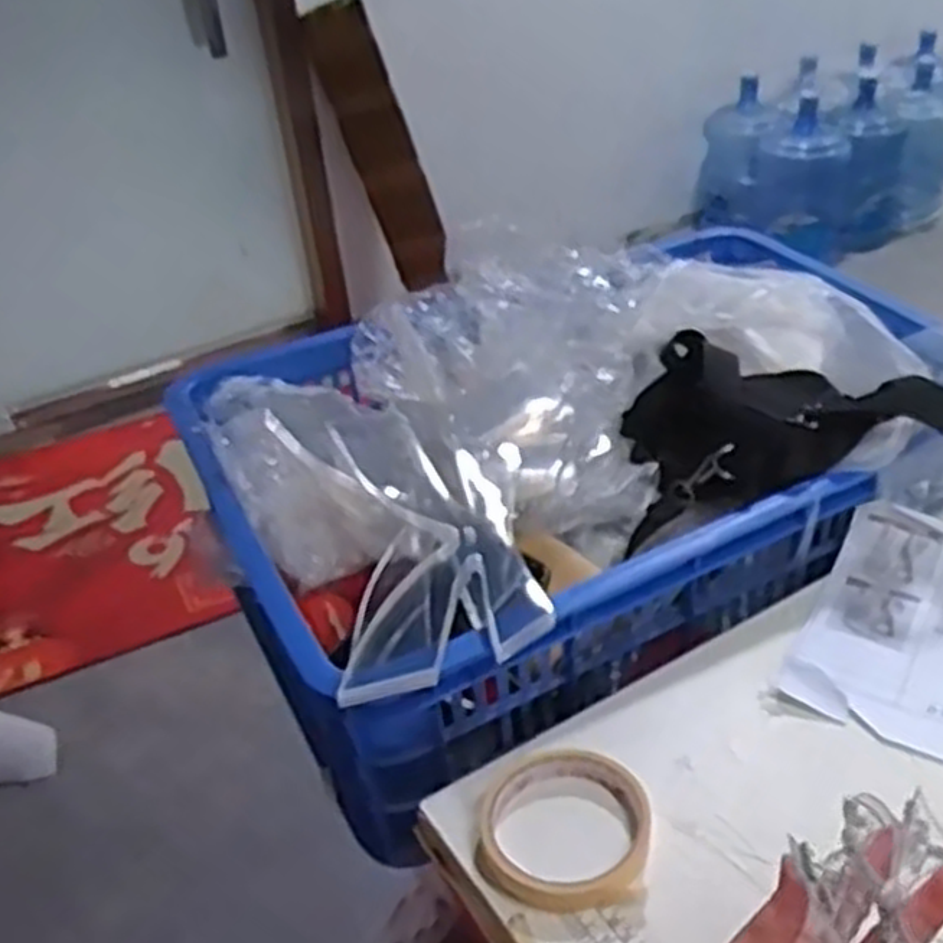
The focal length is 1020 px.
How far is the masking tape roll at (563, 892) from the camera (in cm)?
54.0
